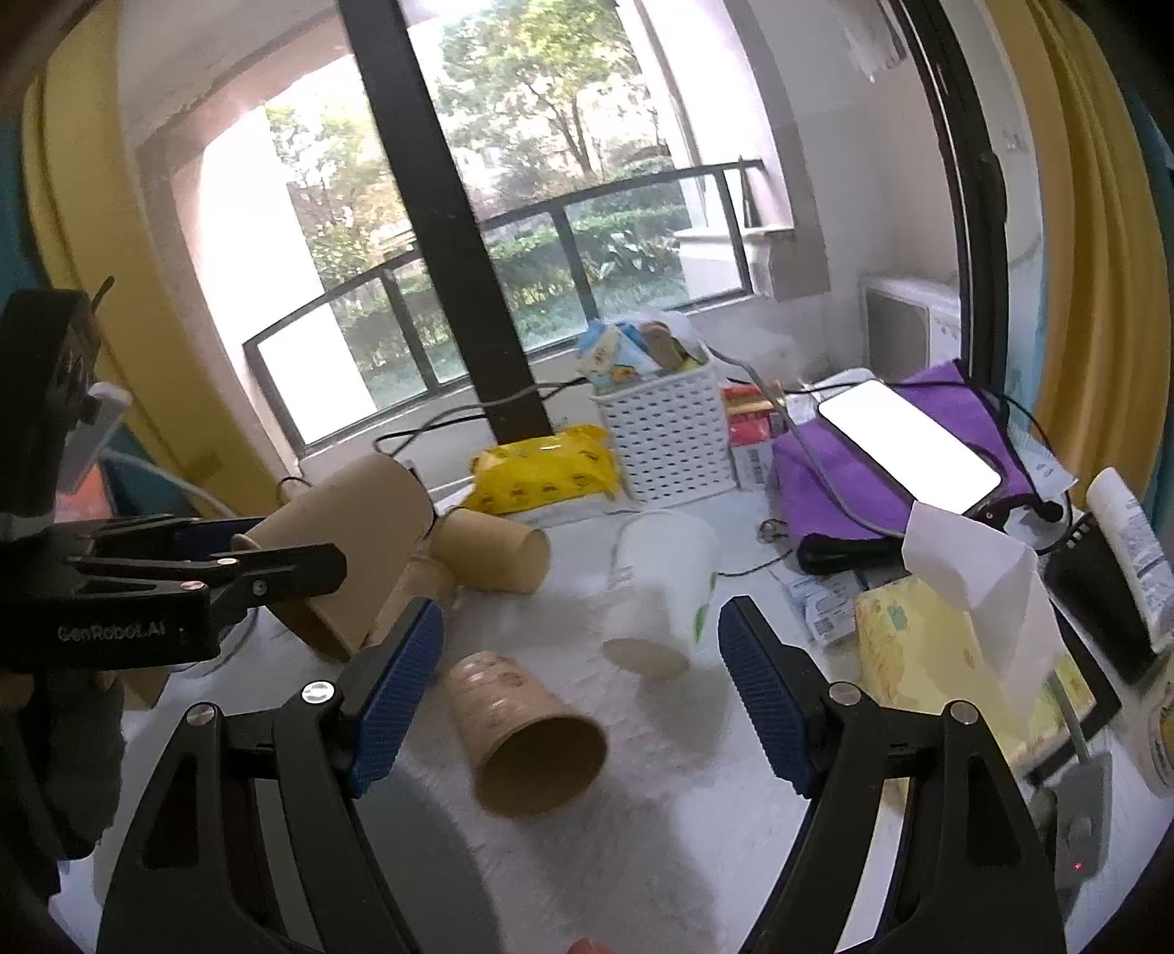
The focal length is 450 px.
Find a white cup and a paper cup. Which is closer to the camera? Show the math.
White cup: pixel (662, 581), depth ~ 23.1 cm
Paper cup: pixel (486, 551), depth ~ 32.4 cm
Compare the depths: 23.1 < 32.4
Closer to the camera: white cup
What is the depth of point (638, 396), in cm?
32.3
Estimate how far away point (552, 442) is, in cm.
40.3
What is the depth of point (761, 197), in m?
1.574
